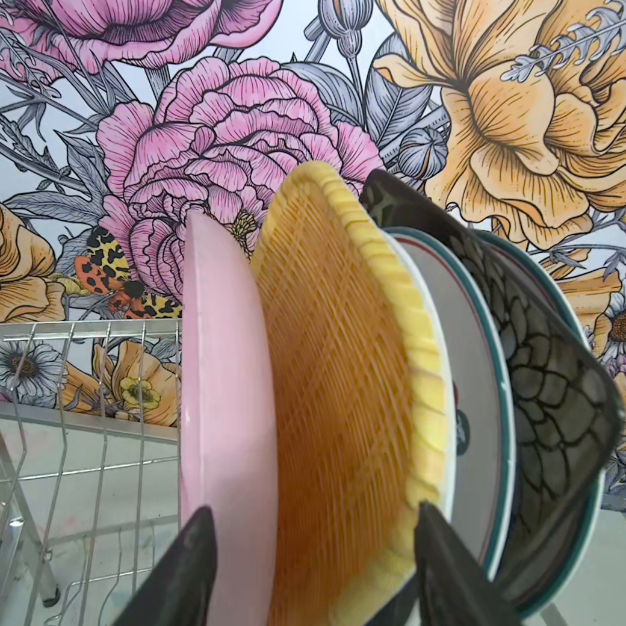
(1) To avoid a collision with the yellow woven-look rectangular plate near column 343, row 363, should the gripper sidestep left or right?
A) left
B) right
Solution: A
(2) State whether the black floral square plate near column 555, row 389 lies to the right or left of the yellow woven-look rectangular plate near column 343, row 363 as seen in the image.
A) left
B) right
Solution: B
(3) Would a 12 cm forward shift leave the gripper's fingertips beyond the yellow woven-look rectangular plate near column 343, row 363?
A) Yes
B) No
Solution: A
